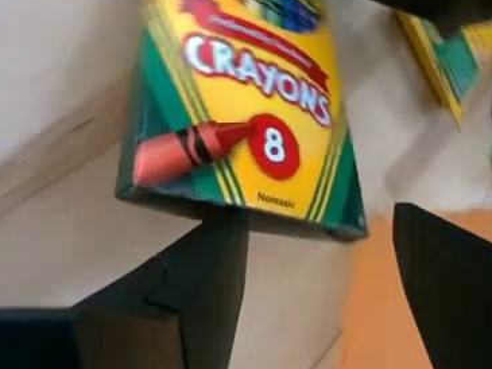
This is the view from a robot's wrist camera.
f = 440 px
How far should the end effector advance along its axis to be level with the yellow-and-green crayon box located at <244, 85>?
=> 0.016 metres
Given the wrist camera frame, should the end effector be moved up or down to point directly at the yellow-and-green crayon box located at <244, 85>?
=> up
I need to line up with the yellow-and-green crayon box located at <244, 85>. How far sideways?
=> 0.020 metres left
